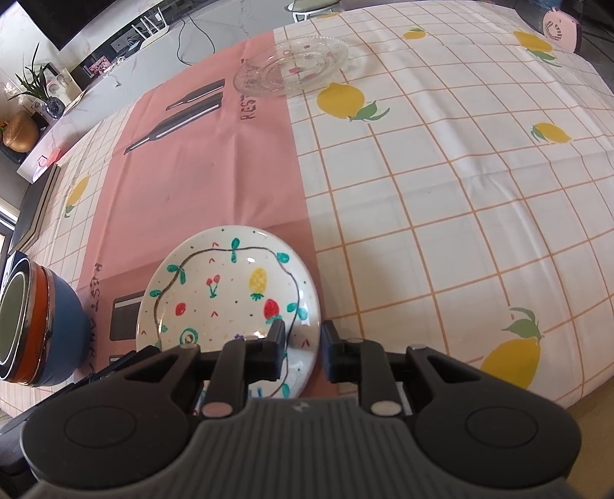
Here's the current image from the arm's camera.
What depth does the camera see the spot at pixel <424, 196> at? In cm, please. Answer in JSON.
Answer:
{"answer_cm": 19}
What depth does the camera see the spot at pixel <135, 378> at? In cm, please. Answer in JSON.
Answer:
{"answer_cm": 6}
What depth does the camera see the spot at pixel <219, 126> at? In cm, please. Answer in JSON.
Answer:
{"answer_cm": 29}
